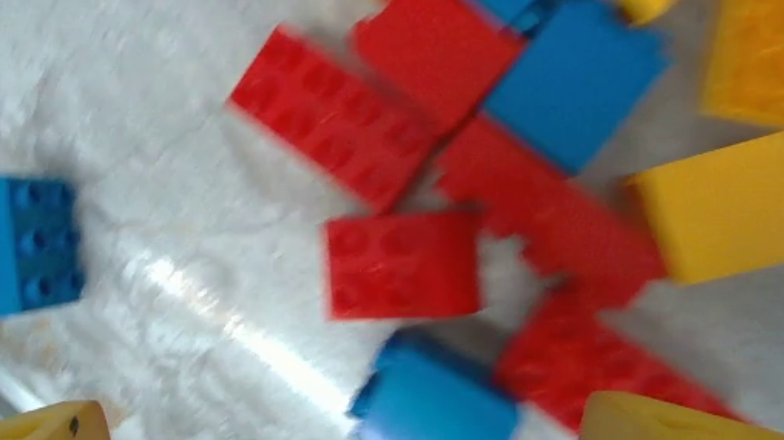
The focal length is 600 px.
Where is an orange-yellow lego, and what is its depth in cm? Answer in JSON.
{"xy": [770, 74], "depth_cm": 15.7}
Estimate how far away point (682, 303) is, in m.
0.18
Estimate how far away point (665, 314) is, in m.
0.18
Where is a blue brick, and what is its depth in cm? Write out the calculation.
Position in the image: (581, 74)
Endpoints: (527, 143), (623, 24)
Apparent size = √((623 − 527)² + (143 − 24)²) = 153 px
Physical size ≈ 4.0 cm
Distance = focal length × physical size / apparent size = 600 × 4.0 / 153 = 15.7 cm
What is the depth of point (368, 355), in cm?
20.3
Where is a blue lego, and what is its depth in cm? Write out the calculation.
Position in the image: (22, 236)
Endpoints: (16, 177), (30, 309)
Apparent size = √((30 − 16)² + (309 − 177)²) = 133 px
Physical size ≈ 4.5 cm
Distance = focal length × physical size / apparent size = 600 × 4.5 / 133 = 20.3 cm
